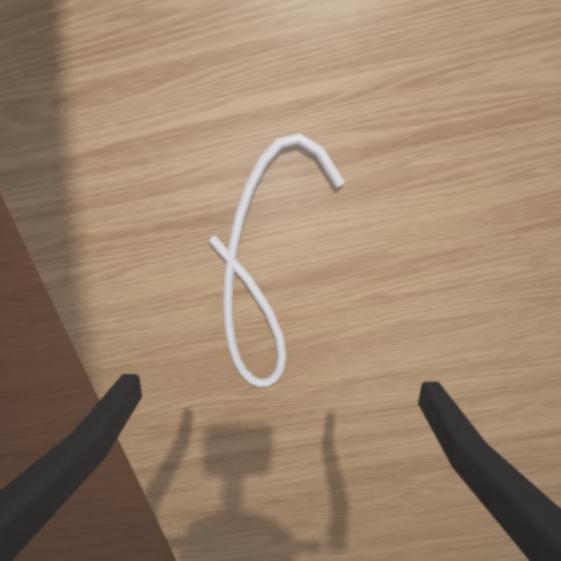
Which has the larger distance to the camera, the spot at x=63, y=507 or the spot at x=448, y=387?
Answer:
the spot at x=63, y=507
How far into the scene is the spot at x=235, y=126, counting from the camera, in millimetres? Roughly is fine.
Answer:
around 209 mm
Compare the depth of the spot at x=282, y=69 and the spot at x=10, y=317. Which is farther?
Answer:
the spot at x=10, y=317
If you measured straight from the spot at x=63, y=507 to the spot at x=67, y=421 with a ruler, what would you get, in millimetres? Roughly is fine.
Answer:
around 535 mm
What's the camera depth reading for the spot at x=67, y=421, in millimetres? Roughly is fine.
Answer:
around 1456 mm
what depth is the spot at x=348, y=129 at
Use millimetres. Roughly is fine.
Answer:
around 209 mm
